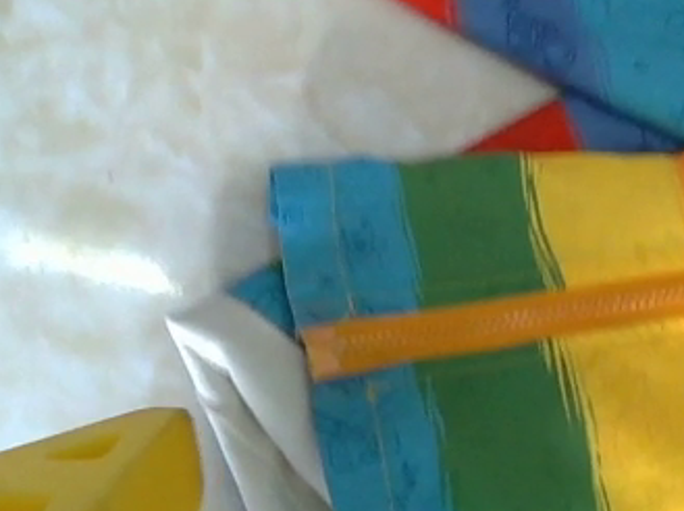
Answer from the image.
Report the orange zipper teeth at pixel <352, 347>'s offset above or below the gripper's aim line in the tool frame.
In the gripper's own frame, the vertical correction needed to align with the orange zipper teeth at pixel <352, 347> is 11.7 cm down.

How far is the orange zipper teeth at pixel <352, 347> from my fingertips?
The orange zipper teeth at pixel <352, 347> is 20.4 cm away.

